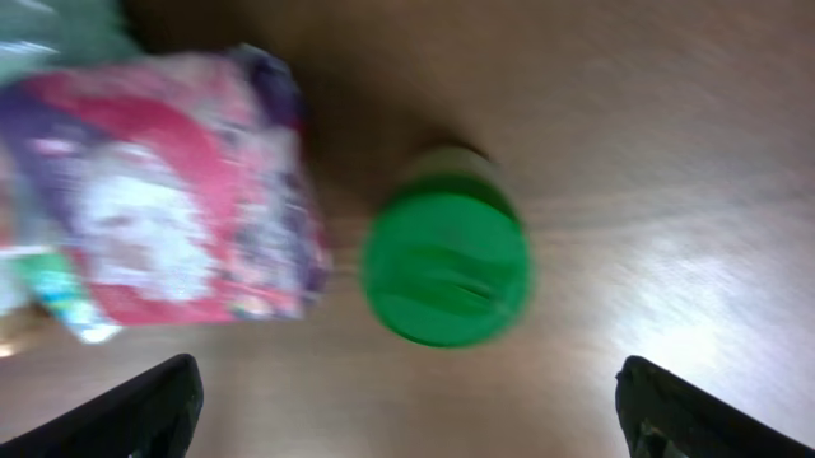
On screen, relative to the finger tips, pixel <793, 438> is lower.
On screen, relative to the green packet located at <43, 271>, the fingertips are lower.
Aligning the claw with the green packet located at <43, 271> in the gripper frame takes 0.217 m left and 0.055 m down.
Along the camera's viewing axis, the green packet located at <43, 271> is 0.246 m out.
